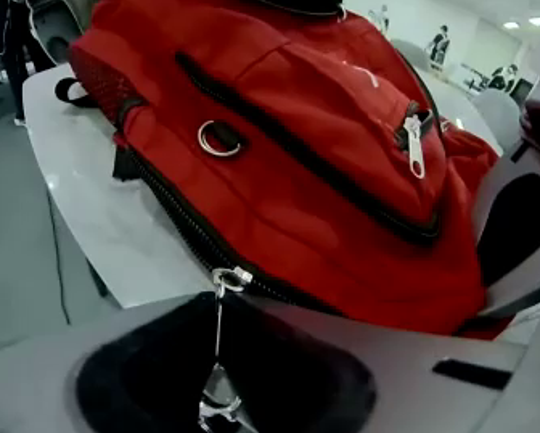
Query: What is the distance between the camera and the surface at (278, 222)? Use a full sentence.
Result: In camera coordinates, the surface at (278, 222) has a depth of 5.4 inches.
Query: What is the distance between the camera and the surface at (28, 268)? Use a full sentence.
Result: In camera coordinates, the surface at (28, 268) has a depth of 26.9 inches.
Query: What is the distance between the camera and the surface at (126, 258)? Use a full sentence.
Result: In camera coordinates, the surface at (126, 258) has a depth of 4.7 inches.
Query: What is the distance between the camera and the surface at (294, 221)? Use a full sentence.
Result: In camera coordinates, the surface at (294, 221) has a depth of 5.5 inches.
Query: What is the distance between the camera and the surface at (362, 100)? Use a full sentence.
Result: In camera coordinates, the surface at (362, 100) has a depth of 5.5 inches.
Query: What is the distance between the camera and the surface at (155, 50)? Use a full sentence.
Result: In camera coordinates, the surface at (155, 50) has a depth of 5.1 inches.
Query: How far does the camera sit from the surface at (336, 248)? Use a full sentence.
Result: The range from the camera to the surface at (336, 248) is 5.5 inches.
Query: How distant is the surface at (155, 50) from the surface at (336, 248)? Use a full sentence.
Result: The straight-line distance between the surface at (336, 248) and the surface at (155, 50) is 6.8 inches.
